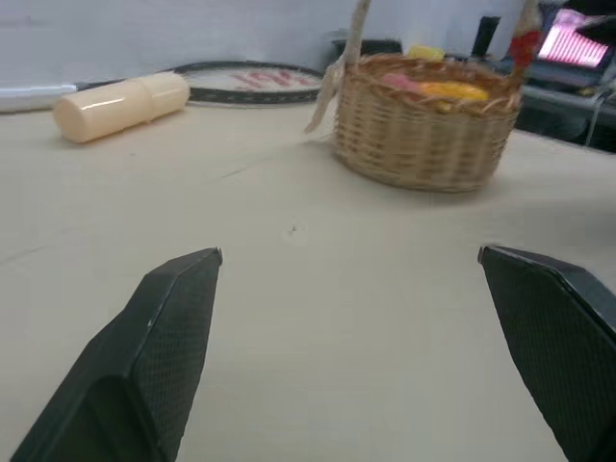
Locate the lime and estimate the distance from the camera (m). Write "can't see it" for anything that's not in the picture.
can't see it

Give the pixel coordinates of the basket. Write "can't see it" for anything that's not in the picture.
(423, 144)

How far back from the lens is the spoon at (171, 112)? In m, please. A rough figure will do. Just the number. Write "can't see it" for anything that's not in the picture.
can't see it

